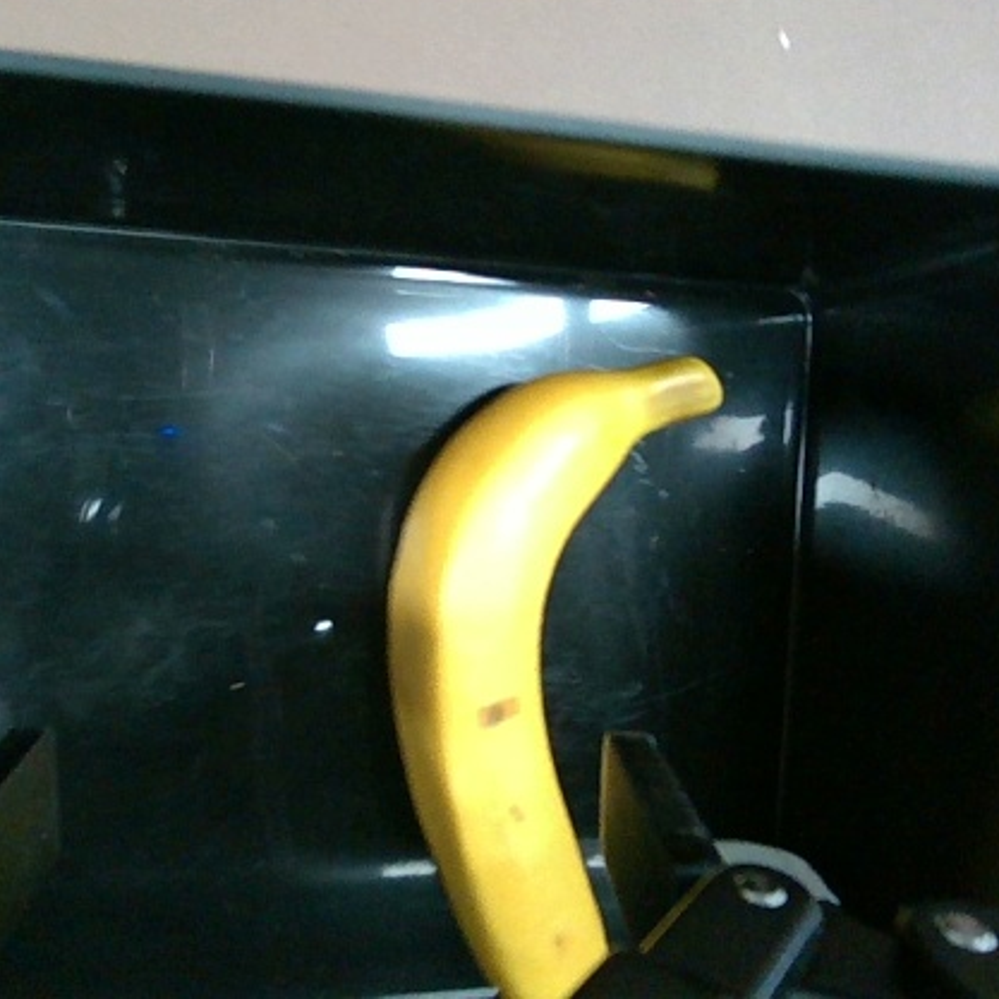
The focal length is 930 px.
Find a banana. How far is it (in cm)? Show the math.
Position in the image: (501, 501)
Edge pixels: (464, 932), (579, 371)
Size in pixels = sqrt((579 - 464)**2 + (932 - 371)**2) = 573 px
Physical size ~ 14.9 cm
Distance = focal length * physical size / size in pixels = 930 * 14.9 / 573 = 24.2 cm
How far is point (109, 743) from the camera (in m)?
0.249
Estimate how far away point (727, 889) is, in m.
0.107
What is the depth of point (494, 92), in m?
0.268
